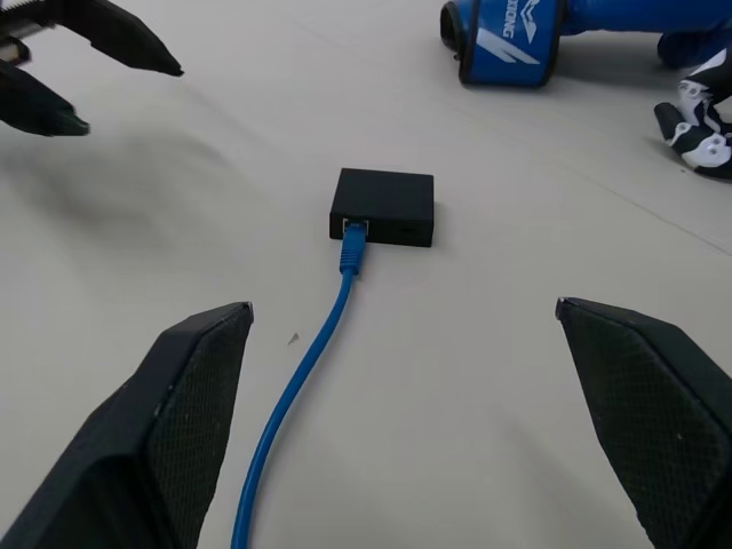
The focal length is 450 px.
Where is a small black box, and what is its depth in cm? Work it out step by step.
Pixel: (395, 203)
Edges: (333, 203), (432, 211)
Apparent size = sqrt((432 - 333)^2 + (211 - 203)^2) = 99 px
Physical size: about 5.5 cm
Distance = focal length * physical size / apparent size = 450 * 5.5 / 99 = 25.0 cm
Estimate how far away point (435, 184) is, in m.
0.30
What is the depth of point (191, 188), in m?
0.29
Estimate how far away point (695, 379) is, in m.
0.06
